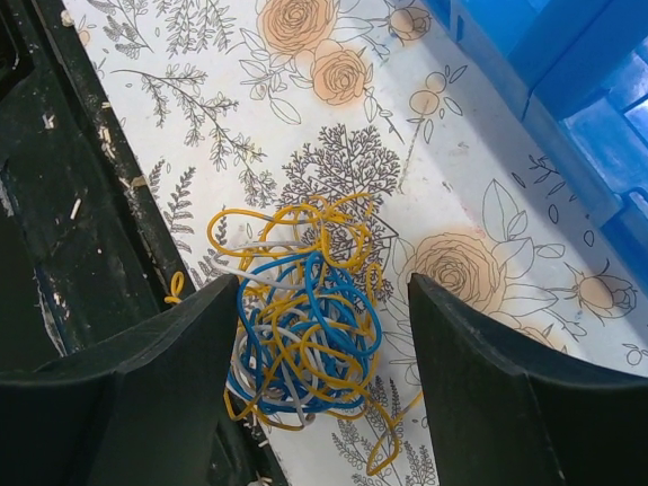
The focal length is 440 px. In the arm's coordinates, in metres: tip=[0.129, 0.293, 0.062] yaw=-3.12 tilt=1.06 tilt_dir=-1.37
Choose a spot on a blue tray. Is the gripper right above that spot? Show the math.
Blue tray: pixel (576, 36)
Where the gripper would land: (354, 287)
Error right in the image: about 0.076 m
Error up in the image: about 0.060 m
Image right, in the arm's axes = (cos(yaw), sin(yaw)) = (cos(-3.12), sin(-3.12)) = (-1.000, -0.022)
Image up, in the arm's axes = (-sin(yaw), cos(yaw)) = (0.022, -1.000)
Move = error right * image right + error up * image up = 0.076 * (-1.000, -0.022) + 0.060 * (0.022, -1.000) = (-0.075, -0.062) m
Target = tip + move = (0.129, 0.293) + (-0.075, -0.062) = (0.054, 0.231) m
Length of the move = sqrt((-0.075)^2 + (-0.062)^2) = 0.097 m
Lined up (within 0.02 m)? 0.097 >= 0.02, so no
